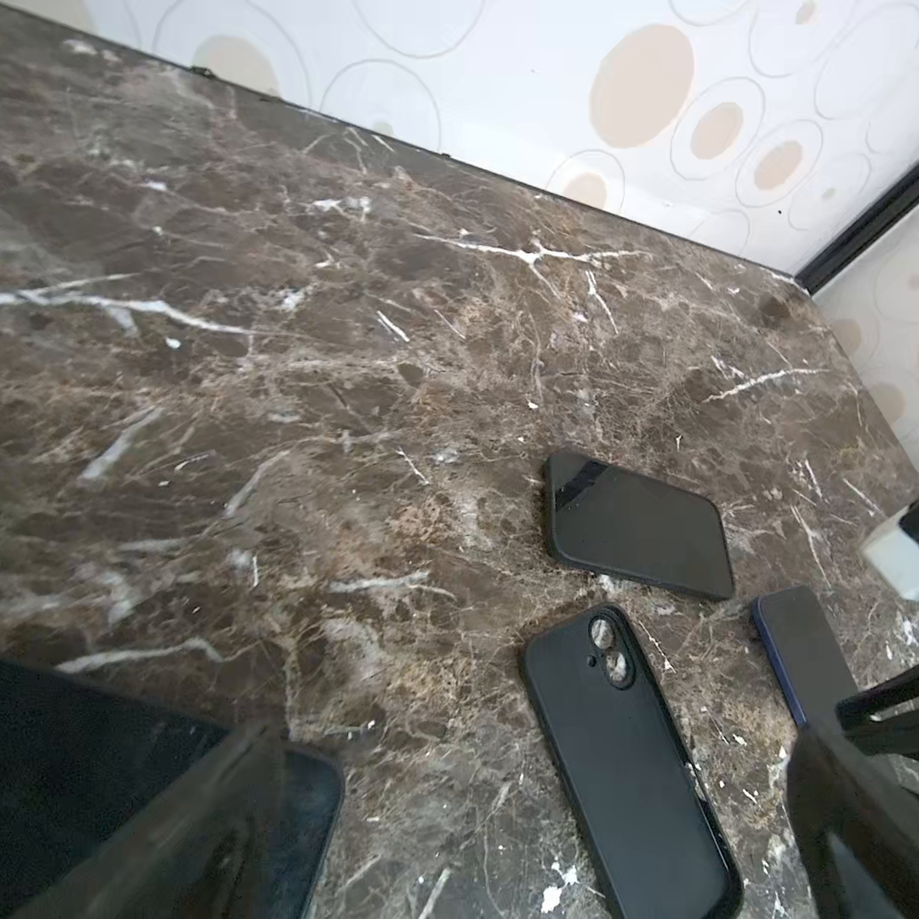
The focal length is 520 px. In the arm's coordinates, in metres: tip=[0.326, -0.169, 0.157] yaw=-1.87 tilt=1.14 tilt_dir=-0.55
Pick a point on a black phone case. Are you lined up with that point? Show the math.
Black phone case: pixel (633, 786)
Spot straight below the gripper: (344, 807)
Error right in the image ≈ 0.143 m
Error up in the image ≈ 0.012 m
Image right, in the arm's axes = (cos(yaw), sin(yaw)) = (cos(-1.87), sin(-1.87)) = (-0.295, -0.956)
Image up, in the arm's axes = (-sin(yaw), cos(yaw)) = (0.956, -0.295)
Move = error right · image right + error up · image up = 0.143 · (-0.295, -0.956) + 0.012 · (0.956, -0.295) = (-0.031, -0.140) m
New position = tip + move = (0.326, -0.169) + (-0.031, -0.140) = (0.295, -0.309) m
Length of the move = √((-0.031)² + (-0.140)²) = 0.143 m
Lined up (within 0.02 m)? 0.143 ≥ 0.02, so no
